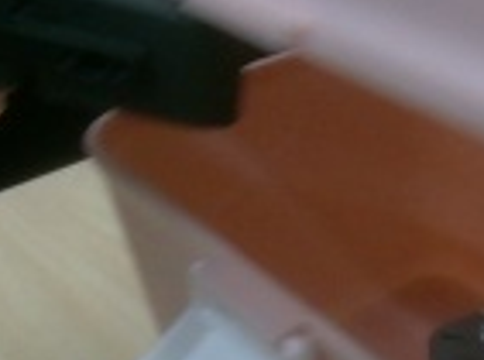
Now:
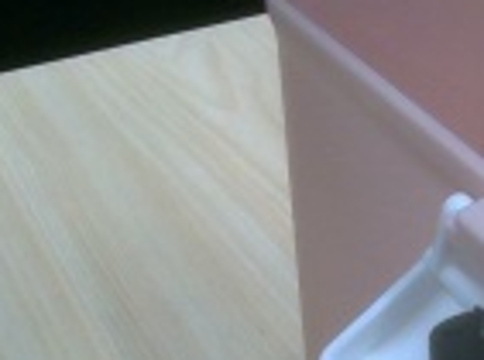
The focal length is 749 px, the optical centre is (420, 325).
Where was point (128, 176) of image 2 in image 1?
[39, 290]
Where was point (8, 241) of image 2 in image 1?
out of view
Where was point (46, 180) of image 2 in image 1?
out of view
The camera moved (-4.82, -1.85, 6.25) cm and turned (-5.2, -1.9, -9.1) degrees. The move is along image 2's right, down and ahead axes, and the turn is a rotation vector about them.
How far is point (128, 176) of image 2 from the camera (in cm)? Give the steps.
In image 1: (39, 290)
Lens distortion: small
With the camera's turn undone = (39, 290) rotated by (5.2, 1.9, 9.1) degrees = (81, 165)
Disparity in x = 81 - 128 = -47 px
Pixels from centre = 81 - 420 = -339 px
Depth = (focal length × move right - pixels from centre × move ahead) / disparity = (749 × (-4.82) - (-339) × 6.25) / (-47) = (-3610.18 - (-2118.75)) / (-47) = -1491.43 / (-47) = 31.7 cm
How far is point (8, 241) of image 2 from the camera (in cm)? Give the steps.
In image 1: out of view, so can't triangulate
Depth ≈ 27.8 cm
